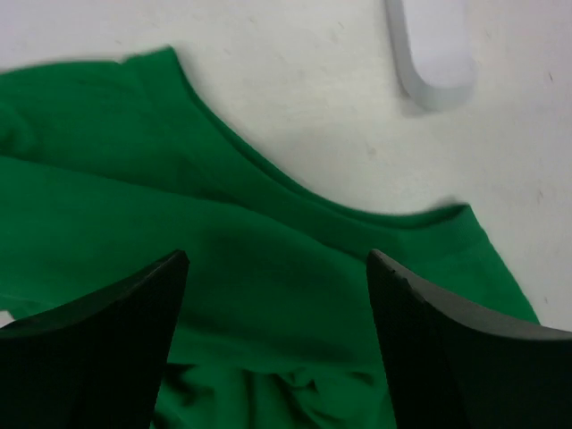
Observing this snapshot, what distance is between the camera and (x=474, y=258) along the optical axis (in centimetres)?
21.0

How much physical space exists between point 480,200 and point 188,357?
7.38 inches

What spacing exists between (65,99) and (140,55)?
0.164ft

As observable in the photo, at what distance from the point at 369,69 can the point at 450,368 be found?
0.17 metres

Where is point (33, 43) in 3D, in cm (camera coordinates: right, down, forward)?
(-14.8, -10.0, 19.8)

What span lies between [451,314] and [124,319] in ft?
0.26

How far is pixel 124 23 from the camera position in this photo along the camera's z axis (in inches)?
7.62

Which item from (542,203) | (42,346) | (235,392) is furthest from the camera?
(542,203)

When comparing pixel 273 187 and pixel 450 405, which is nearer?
pixel 450 405

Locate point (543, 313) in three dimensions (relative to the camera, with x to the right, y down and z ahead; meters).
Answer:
(0.161, 0.061, 0.220)

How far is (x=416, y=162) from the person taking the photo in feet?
0.67

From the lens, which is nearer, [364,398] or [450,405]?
[450,405]

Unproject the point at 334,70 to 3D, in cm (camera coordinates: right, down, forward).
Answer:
(2.4, -8.2, 19.4)

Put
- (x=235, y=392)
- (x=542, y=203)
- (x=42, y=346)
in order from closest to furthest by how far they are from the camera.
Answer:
(x=42, y=346), (x=235, y=392), (x=542, y=203)

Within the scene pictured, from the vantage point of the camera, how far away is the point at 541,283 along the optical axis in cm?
21.6

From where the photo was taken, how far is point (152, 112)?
0.20m

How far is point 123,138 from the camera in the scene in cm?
19.7

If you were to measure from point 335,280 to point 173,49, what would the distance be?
15.7 cm

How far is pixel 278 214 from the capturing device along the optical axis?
0.683 ft

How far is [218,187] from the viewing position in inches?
8.10

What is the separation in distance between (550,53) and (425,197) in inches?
3.94

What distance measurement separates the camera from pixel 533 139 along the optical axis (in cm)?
19.7
